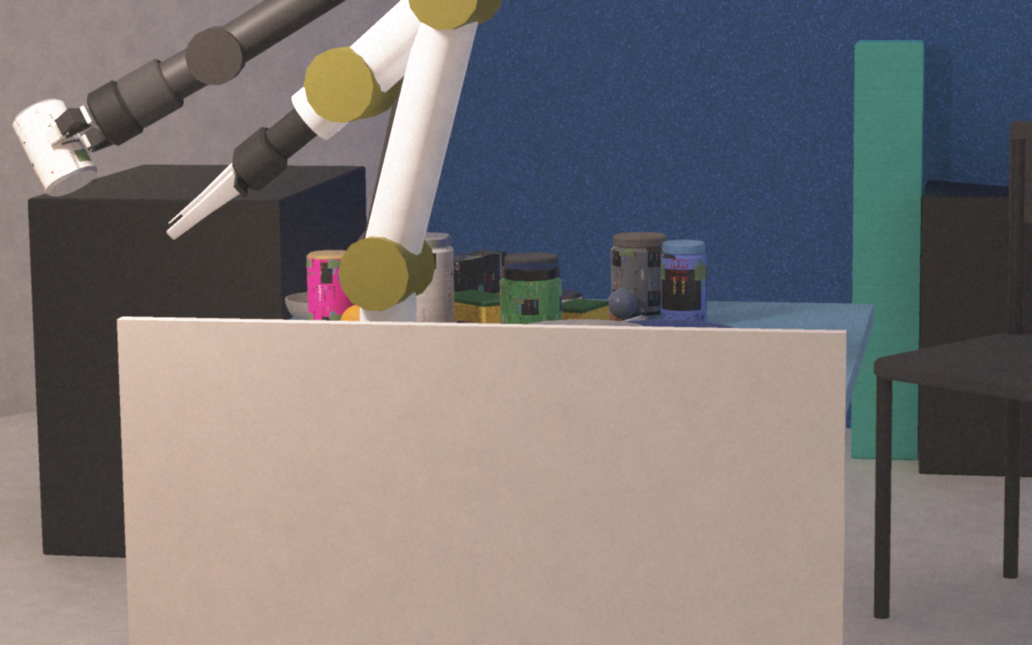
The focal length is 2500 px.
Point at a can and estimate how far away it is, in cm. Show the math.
Location: (56, 160)
Opposite edges: (33, 104), (76, 190)
Size in the image = sqrt((76 - 33)^2 + (190 - 104)^2) = 96 px
Physical size ≈ 12.4 cm
Distance = focal length * physical size / size in the image = 2500 * 12.4 / 96 = 322.9 cm
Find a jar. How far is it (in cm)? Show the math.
Location: (638, 268)
Opposite edges: (611, 271), (660, 275)
Size in the image = sqrt((660 - 611)^2 + (275 - 271)^2) = 49 px
Physical size ≈ 7.2 cm
Distance = focal length * physical size / size in the image = 2500 * 7.2 / 49 = 367.3 cm
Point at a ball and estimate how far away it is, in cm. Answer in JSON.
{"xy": [622, 303], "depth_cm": 362.7}
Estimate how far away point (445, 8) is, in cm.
296.8
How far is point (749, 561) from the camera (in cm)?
290.1
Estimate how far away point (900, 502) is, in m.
5.269
